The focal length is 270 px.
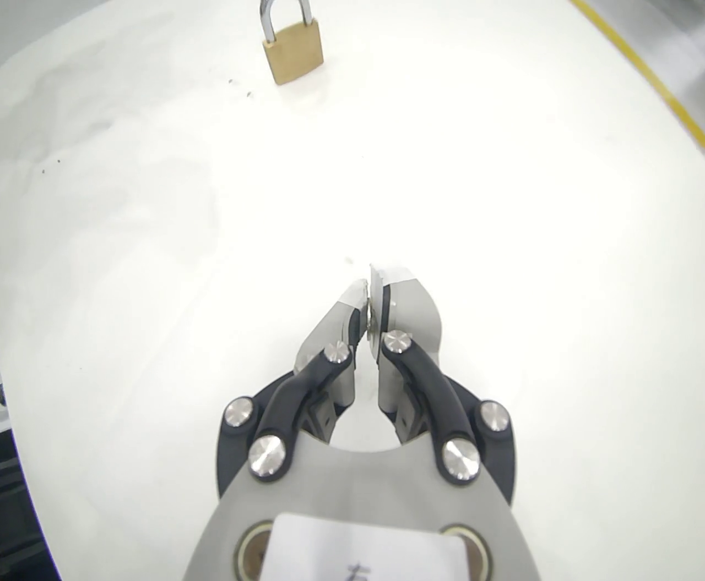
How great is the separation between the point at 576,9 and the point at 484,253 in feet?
1.000

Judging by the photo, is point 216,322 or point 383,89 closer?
point 216,322

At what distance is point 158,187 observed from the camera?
200 mm

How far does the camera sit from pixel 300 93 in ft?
0.710

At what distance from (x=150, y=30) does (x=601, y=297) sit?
481mm

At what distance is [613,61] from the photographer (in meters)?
0.221

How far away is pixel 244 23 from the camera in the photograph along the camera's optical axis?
0.237 meters

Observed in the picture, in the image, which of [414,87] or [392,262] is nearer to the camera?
[392,262]

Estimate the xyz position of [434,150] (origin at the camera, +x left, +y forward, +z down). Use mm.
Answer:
(-60, 199, -97)

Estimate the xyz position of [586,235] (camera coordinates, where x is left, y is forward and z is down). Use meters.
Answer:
(-0.165, 0.182, -0.029)

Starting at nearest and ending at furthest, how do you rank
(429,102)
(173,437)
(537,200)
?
(173,437) < (537,200) < (429,102)

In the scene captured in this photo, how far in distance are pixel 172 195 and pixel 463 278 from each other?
0.229 metres

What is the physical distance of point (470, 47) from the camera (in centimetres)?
22.4

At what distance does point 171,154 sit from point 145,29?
0.598 ft

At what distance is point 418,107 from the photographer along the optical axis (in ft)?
0.686

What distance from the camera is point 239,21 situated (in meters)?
0.238

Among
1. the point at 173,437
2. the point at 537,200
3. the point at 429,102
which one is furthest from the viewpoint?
the point at 429,102

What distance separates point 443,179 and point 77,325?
0.972 feet

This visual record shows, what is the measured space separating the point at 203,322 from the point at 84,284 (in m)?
0.110

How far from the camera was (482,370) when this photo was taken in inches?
6.39

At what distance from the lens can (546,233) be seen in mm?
182

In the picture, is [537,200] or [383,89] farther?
[383,89]

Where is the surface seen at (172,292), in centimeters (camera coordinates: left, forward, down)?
(13.2, 17.9, 1.2)
